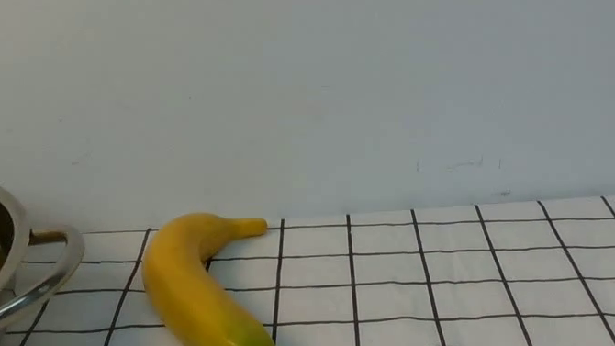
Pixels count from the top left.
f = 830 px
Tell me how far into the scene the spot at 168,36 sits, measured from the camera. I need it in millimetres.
Its depth is about 560 millimetres.

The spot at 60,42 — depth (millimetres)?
It's roughly 558 millimetres from the lens.

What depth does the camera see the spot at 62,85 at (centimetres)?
About 57.0 centimetres from the camera.

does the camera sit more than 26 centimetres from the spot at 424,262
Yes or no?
yes

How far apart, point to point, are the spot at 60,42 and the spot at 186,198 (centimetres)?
They're about 13.9 centimetres apart.

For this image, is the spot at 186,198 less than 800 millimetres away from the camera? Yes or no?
yes

